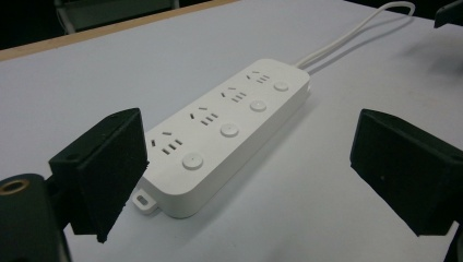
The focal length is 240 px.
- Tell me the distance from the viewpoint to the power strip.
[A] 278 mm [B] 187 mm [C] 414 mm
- [B] 187 mm
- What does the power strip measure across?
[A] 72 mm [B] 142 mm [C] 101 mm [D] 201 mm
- [A] 72 mm
